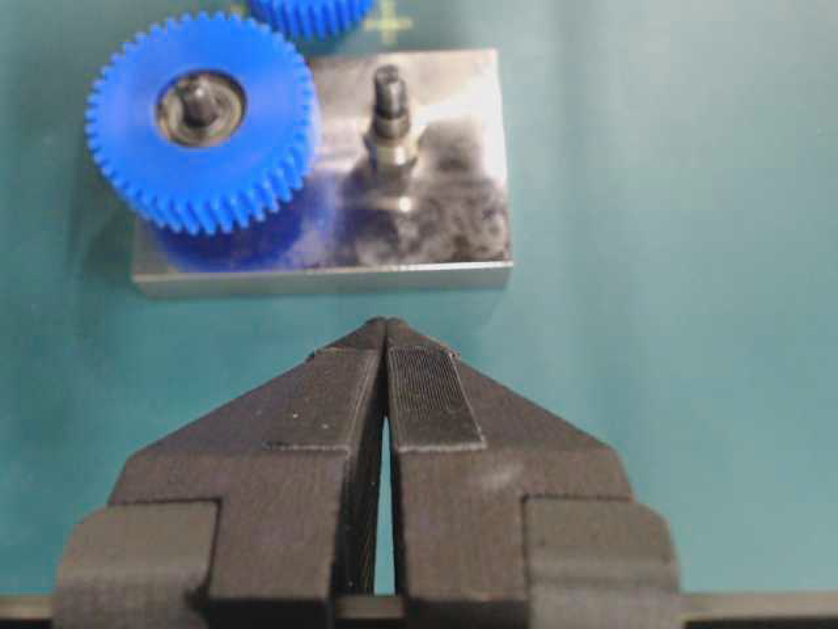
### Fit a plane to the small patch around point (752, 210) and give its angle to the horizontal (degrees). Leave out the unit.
0

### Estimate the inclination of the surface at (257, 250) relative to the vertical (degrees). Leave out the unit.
89

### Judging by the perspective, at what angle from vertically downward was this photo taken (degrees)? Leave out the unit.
19

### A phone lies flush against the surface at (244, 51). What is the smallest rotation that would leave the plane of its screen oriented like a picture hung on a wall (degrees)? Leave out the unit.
87

